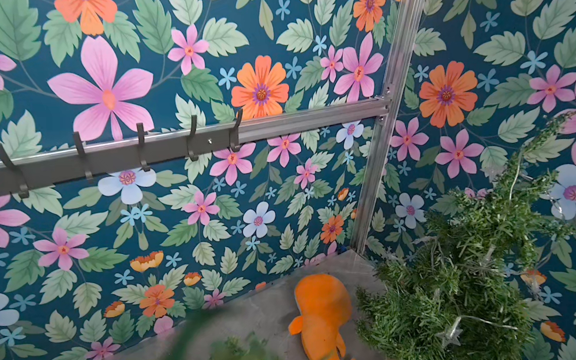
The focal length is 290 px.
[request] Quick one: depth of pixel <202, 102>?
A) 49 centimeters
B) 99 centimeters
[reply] A
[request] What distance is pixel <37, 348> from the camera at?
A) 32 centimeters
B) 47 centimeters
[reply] B
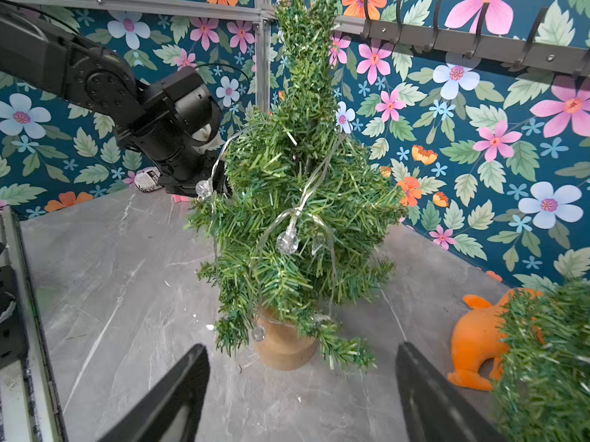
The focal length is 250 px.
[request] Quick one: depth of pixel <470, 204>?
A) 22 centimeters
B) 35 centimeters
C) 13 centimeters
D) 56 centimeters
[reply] D
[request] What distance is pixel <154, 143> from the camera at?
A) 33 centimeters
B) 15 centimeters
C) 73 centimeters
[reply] A
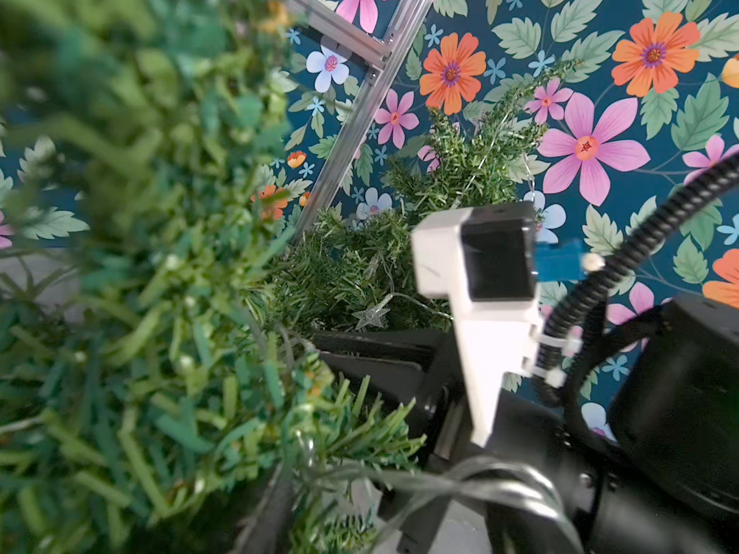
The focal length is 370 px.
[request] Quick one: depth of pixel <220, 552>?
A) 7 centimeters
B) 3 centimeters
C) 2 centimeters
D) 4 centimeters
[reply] A
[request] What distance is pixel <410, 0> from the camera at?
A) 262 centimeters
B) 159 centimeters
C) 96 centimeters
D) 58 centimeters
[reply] D
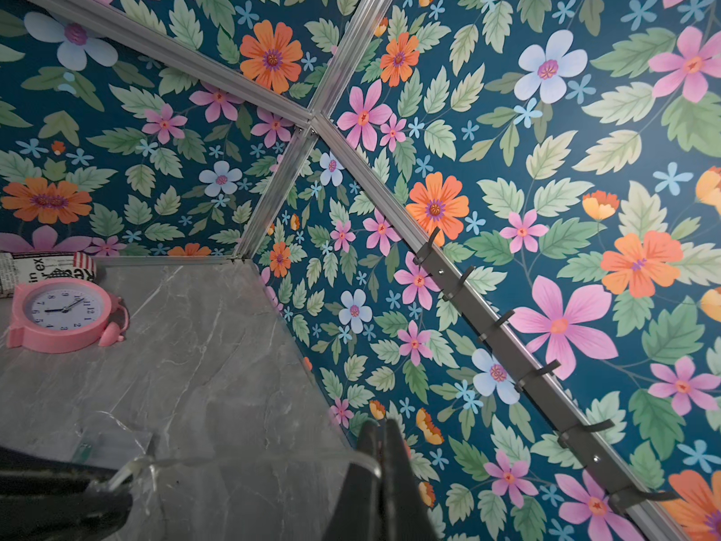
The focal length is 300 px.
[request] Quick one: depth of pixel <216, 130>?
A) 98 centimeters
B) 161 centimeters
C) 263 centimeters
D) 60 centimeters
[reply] D
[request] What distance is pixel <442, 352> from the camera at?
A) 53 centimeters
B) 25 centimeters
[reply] A
